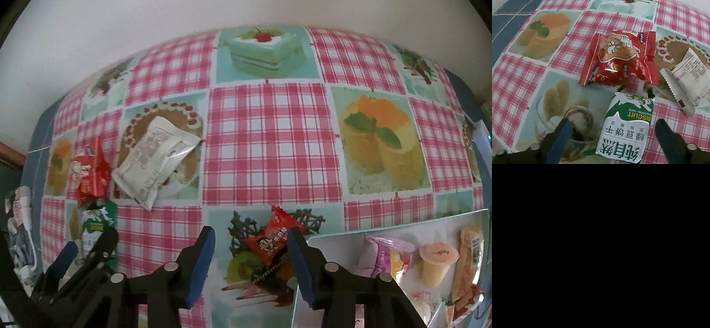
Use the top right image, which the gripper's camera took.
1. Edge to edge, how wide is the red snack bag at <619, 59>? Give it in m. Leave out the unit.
0.078
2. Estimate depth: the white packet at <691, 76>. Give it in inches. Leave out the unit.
5.3
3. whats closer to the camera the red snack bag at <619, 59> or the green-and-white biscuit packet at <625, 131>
green-and-white biscuit packet
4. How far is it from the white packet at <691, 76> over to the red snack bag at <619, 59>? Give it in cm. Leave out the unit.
8.8
